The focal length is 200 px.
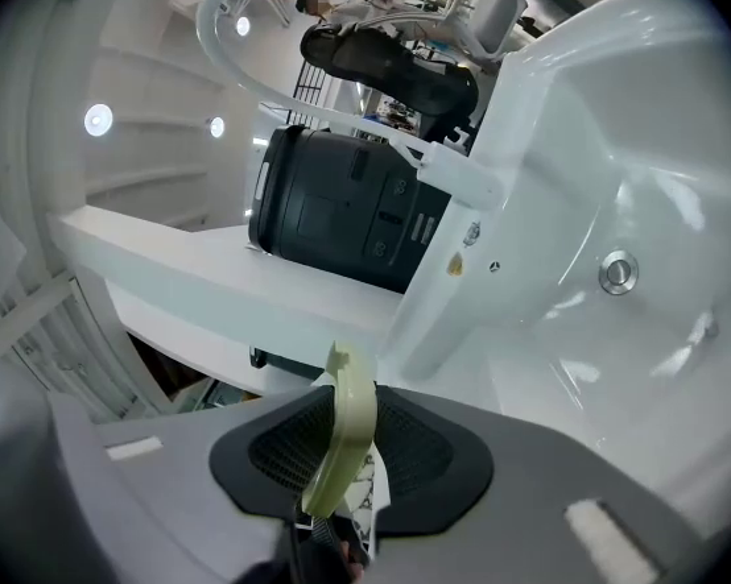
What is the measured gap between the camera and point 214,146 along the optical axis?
138.21 inches

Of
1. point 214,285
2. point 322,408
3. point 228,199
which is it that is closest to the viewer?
point 322,408

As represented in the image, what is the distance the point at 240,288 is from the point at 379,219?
494 mm

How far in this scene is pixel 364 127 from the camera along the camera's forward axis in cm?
21.3

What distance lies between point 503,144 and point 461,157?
8.8 centimetres

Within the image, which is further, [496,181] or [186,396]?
[186,396]

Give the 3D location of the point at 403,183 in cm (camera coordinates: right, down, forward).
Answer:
(13.4, -37.7, 64.5)

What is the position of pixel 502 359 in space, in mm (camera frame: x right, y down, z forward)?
(197, 96, 251)

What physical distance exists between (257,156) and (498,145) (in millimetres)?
5683

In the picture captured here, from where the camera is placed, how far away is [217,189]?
13.091 feet

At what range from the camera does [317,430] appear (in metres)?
0.089

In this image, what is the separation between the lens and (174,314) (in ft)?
1.682

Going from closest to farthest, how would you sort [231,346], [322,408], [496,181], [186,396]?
[322,408]
[496,181]
[231,346]
[186,396]

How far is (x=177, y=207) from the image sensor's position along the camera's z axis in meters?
3.635

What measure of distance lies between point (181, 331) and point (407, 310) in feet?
5.626

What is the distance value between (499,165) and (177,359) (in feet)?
6.422

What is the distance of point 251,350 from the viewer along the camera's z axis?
952 millimetres

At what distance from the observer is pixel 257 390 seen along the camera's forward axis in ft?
3.827

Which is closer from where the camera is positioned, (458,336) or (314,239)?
(458,336)

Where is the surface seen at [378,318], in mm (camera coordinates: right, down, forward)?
(36, 75, 562)

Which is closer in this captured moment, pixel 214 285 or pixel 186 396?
pixel 214 285

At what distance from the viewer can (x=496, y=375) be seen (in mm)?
243

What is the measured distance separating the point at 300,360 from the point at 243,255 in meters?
0.405
